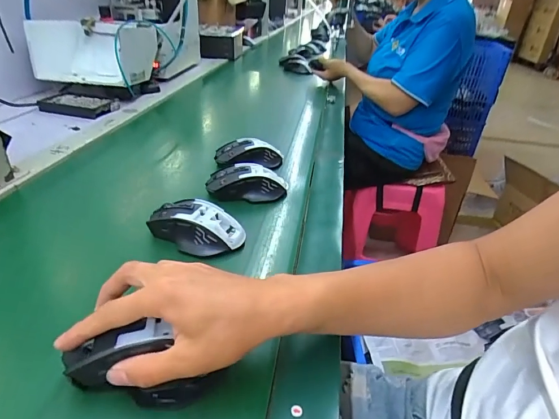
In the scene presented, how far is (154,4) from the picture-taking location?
999 mm

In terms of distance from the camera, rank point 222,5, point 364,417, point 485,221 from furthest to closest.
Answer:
point 485,221
point 222,5
point 364,417

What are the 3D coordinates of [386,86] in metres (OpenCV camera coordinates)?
(0.297, -0.342, 1.027)

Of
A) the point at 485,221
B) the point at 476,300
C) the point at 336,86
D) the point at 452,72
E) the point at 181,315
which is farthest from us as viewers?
the point at 485,221

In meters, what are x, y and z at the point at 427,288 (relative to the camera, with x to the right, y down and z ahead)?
(0.124, 0.067, 0.309)

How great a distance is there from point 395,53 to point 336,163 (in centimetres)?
57.5

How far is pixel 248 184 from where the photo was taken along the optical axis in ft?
1.697

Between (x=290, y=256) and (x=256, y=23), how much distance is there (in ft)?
6.188

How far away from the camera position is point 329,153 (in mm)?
698

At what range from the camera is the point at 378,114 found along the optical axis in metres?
1.146

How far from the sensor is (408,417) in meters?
0.423

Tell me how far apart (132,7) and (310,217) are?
2.926 ft

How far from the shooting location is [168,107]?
3.478 ft

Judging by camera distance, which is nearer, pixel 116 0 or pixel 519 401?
pixel 519 401

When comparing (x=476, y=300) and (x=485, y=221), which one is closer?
(x=476, y=300)

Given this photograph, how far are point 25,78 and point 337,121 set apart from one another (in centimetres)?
71.8

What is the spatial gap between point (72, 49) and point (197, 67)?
1.487 feet

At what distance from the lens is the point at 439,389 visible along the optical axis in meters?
0.430

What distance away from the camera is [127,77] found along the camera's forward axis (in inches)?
34.45

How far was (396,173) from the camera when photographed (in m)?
1.184

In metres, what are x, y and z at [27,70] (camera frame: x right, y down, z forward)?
(-0.567, -0.314, 0.856)

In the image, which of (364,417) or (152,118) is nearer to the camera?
(364,417)

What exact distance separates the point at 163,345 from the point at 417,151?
1.052 m
